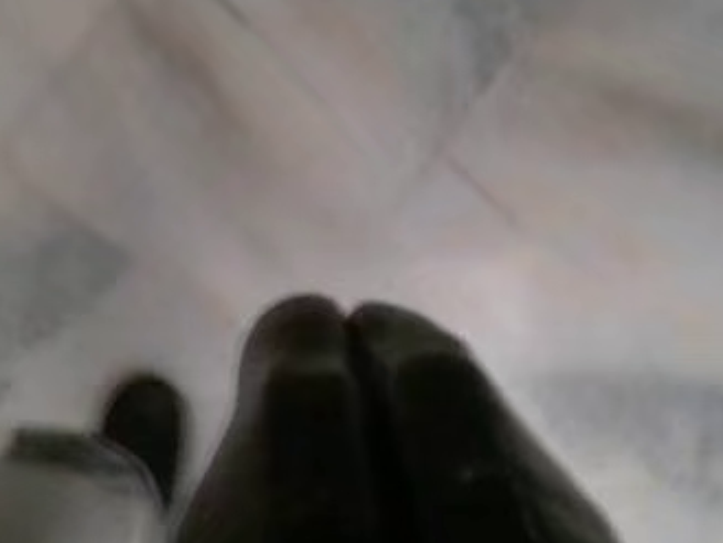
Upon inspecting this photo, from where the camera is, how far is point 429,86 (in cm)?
67.6

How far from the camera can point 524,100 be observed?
2.225ft

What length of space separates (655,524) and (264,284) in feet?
1.087

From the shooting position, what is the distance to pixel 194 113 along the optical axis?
67.1 cm

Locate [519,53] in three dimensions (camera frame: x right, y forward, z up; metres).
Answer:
(0.117, 0.681, 0.162)

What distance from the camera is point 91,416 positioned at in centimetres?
65.1

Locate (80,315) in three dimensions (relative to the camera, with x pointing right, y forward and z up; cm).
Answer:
(-21.4, 65.7, -3.4)

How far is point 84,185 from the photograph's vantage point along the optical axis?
26.20 inches

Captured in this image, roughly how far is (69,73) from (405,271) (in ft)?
0.995

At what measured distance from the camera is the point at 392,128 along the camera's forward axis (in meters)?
0.673

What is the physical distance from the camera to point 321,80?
2.214ft

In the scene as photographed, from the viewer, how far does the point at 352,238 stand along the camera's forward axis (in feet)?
2.182

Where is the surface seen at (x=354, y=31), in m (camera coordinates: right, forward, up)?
(-0.006, 0.679, 0.182)

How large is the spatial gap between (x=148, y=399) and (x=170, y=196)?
0.503 feet

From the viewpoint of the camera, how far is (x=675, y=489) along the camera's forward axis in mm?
667

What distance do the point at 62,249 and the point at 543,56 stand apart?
39.2 centimetres

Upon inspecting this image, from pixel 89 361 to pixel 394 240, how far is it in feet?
0.812

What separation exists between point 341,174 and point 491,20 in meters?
0.162
